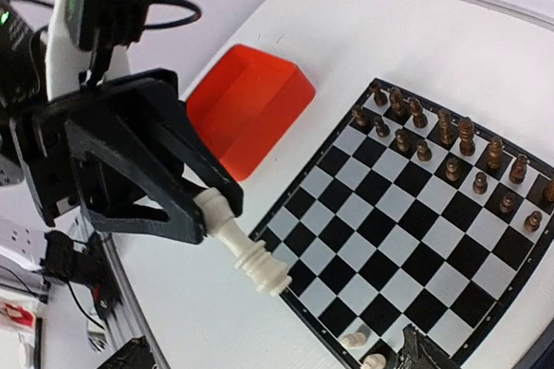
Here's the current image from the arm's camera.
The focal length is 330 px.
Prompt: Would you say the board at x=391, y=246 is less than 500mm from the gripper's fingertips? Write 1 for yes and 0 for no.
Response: 1

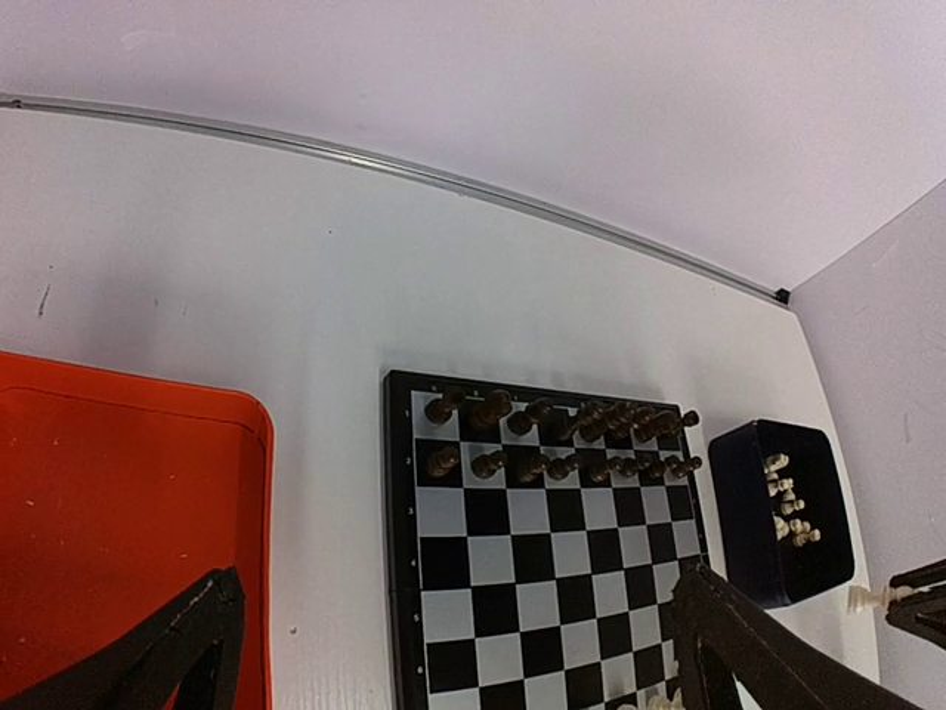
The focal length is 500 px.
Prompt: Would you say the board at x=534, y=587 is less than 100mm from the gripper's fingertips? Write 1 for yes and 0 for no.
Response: 0

